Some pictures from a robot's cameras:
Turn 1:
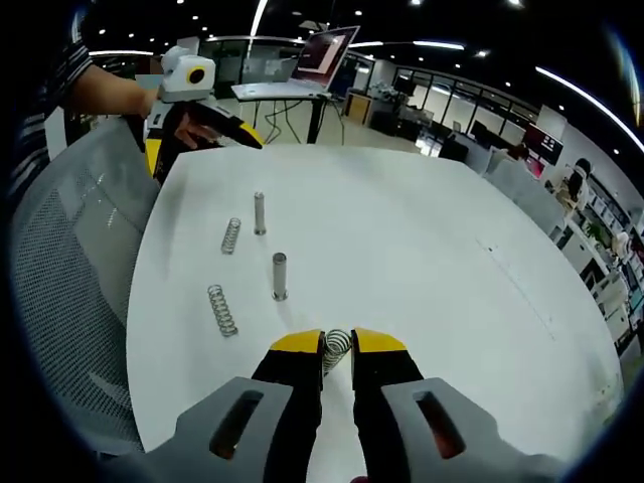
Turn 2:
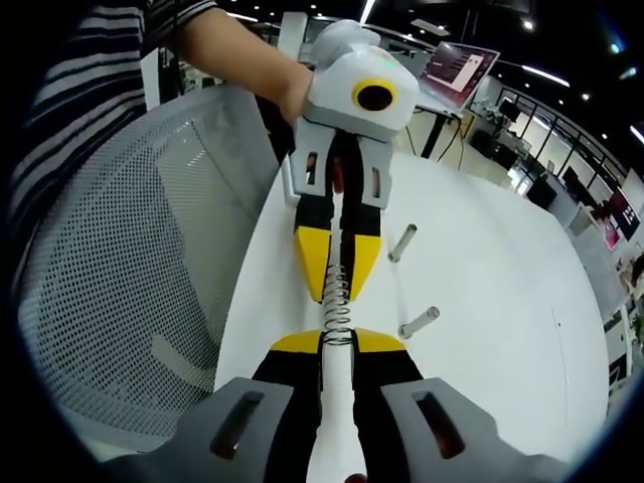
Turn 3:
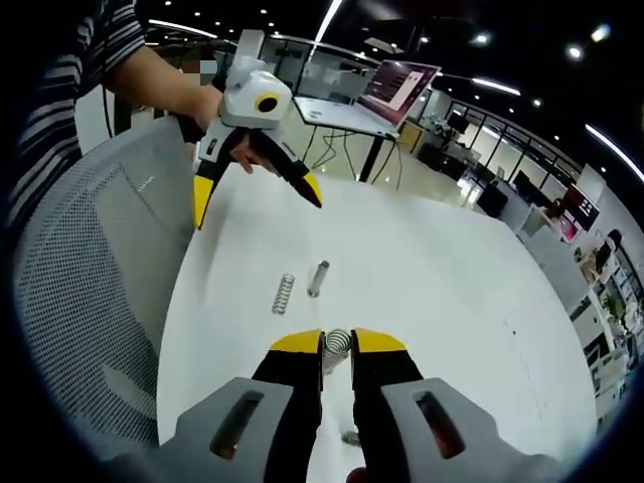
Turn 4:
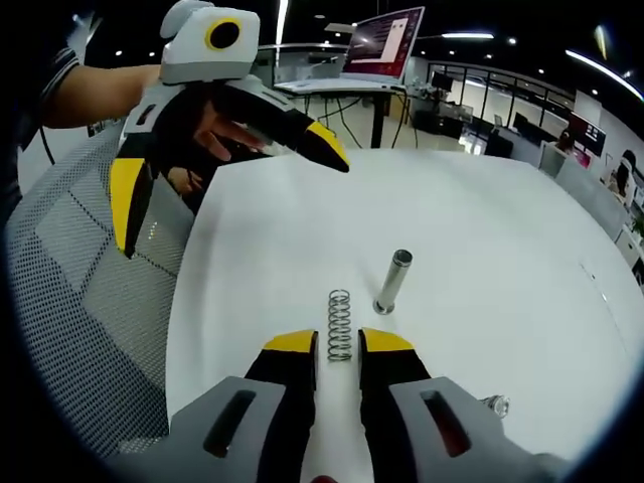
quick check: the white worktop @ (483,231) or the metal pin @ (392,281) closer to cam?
metal pin
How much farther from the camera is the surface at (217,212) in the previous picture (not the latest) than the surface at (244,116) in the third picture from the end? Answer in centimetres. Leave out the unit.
6.1
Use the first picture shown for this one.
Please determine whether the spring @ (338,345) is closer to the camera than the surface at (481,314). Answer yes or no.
Yes
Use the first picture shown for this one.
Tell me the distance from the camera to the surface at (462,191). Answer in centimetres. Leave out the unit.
57.0
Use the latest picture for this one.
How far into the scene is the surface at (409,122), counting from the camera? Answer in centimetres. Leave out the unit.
383.2
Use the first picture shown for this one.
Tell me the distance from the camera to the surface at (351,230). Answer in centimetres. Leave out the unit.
31.1
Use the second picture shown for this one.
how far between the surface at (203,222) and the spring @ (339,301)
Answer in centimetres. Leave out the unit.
18.1
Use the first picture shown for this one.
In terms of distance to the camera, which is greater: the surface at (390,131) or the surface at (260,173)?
surface at (390,131)
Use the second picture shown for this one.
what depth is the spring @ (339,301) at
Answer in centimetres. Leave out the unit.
13.1
